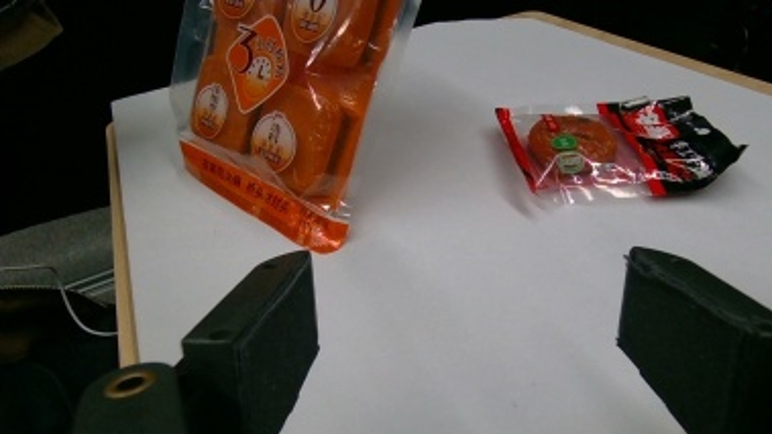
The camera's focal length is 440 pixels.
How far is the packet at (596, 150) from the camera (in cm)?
29.5
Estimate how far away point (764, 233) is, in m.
0.257
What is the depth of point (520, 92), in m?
0.419
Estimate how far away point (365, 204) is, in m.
0.301
